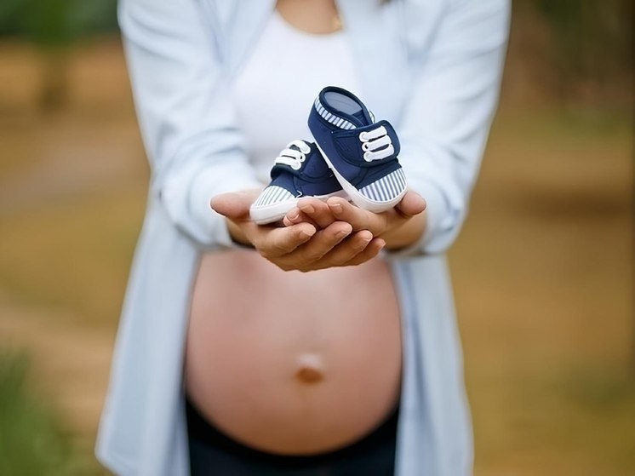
Input: What length does the pair of baby shoes have?
A: 0.10 metres
B: 0.15 metres
C: 0.07 metres
Output: B: 0.15 metres
Input: Can you tell how far the pair of baby shoes is from the camera?
A: 1.62 metres
B: 0.78 metres
Output: A: 1.62 metres
